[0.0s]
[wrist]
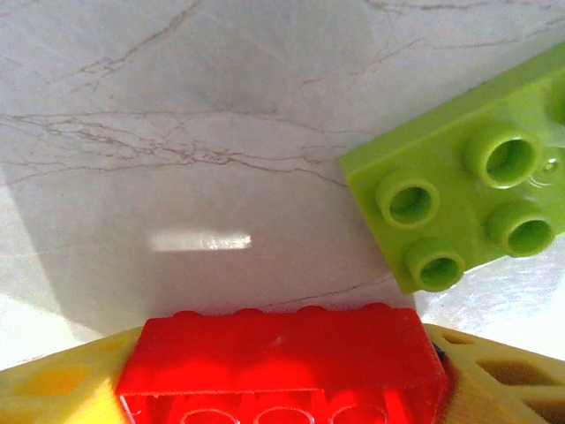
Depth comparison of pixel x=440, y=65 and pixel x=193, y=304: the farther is pixel x=193, y=304.
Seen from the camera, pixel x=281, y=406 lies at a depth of 6.9 cm.
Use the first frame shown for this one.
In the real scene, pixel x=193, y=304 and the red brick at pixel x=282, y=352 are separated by 2.8 cm, point to point.
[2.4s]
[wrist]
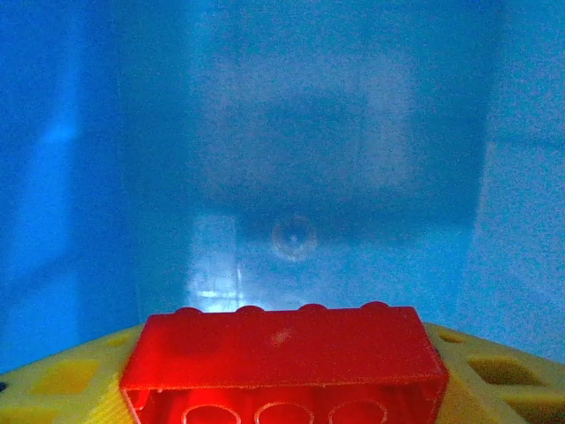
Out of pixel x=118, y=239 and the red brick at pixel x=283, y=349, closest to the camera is the red brick at pixel x=283, y=349.
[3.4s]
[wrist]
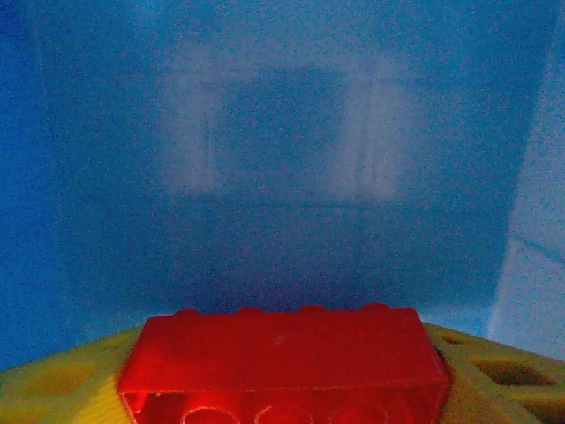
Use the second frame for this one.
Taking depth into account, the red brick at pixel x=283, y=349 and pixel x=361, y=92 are 8.8 cm apart.
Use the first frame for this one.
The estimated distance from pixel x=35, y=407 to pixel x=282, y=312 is 5.3 cm.
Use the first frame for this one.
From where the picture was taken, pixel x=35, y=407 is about 5.7 cm away.
